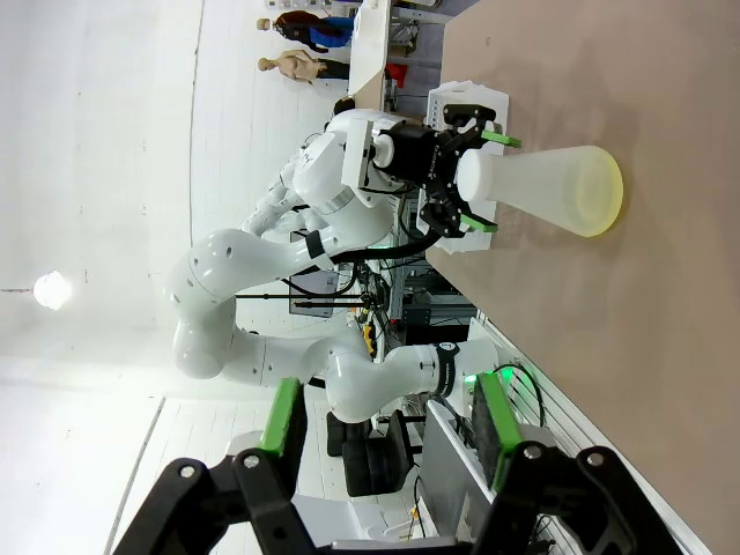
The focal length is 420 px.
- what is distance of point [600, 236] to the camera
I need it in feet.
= 1.4
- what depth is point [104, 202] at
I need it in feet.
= 12.4
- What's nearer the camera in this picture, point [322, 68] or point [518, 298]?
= point [518, 298]
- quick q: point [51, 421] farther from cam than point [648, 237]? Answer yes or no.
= Yes.
